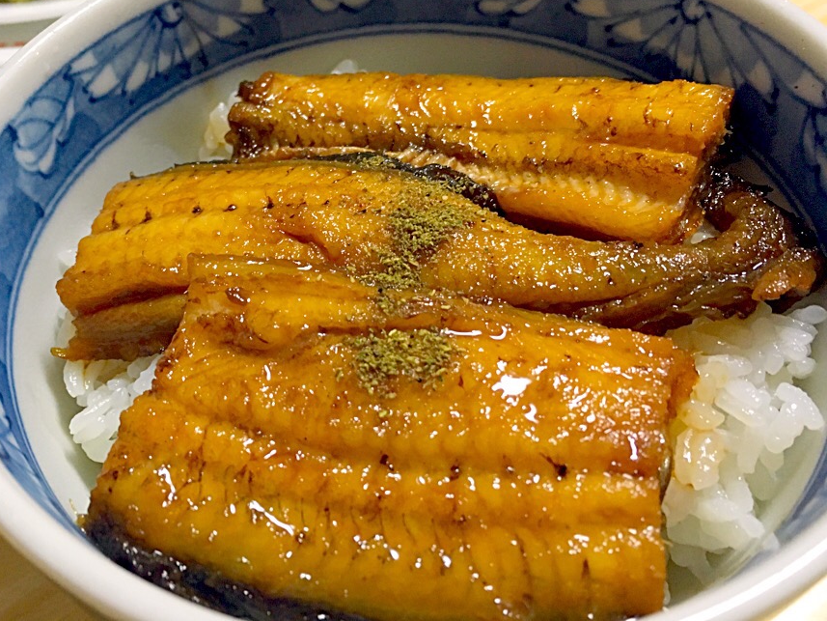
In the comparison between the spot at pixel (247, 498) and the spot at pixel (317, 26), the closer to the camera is the spot at pixel (247, 498).
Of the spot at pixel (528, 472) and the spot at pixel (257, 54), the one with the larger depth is the spot at pixel (257, 54).
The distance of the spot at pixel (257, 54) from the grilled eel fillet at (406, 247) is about 7.1 cm.
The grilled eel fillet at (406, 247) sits 20.1 cm from the camera.
